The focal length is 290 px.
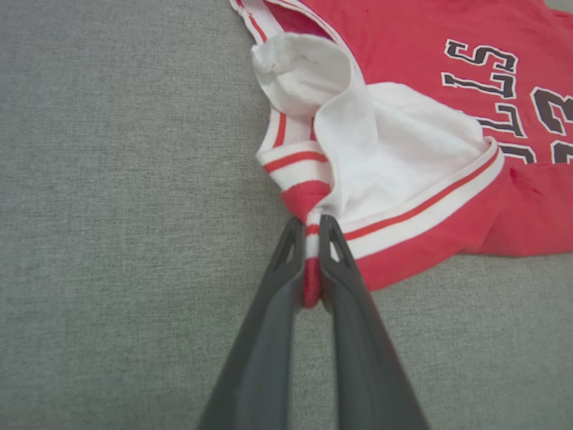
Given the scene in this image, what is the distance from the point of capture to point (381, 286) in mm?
138

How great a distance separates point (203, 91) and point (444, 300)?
167 millimetres

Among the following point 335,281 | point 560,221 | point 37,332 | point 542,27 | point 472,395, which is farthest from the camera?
point 542,27

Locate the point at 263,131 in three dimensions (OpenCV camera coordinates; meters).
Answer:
(-0.012, -0.045, 0.156)

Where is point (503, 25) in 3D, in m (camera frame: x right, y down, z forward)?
(0.190, -0.167, 0.233)

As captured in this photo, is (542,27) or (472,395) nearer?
(472,395)

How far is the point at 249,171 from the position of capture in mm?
147

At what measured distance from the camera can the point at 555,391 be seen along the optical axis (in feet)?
0.469

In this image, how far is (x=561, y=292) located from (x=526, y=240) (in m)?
0.037

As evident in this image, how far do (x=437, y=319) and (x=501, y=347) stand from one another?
40mm

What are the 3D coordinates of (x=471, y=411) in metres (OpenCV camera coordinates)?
(0.087, 0.093, 0.133)

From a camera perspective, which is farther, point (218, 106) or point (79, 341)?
point (218, 106)

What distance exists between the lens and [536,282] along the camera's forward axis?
0.159 m

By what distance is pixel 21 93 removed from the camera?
0.139 meters

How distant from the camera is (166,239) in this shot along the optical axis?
13.2 cm

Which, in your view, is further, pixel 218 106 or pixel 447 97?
pixel 447 97

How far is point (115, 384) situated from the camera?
0.115m

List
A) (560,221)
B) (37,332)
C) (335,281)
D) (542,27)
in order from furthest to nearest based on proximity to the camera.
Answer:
(542,27)
(560,221)
(37,332)
(335,281)

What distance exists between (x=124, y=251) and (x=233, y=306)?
0.171 feet

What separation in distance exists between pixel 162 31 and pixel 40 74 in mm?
66

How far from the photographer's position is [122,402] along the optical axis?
4.48 inches

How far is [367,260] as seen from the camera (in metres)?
0.132

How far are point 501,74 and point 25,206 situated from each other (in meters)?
0.309
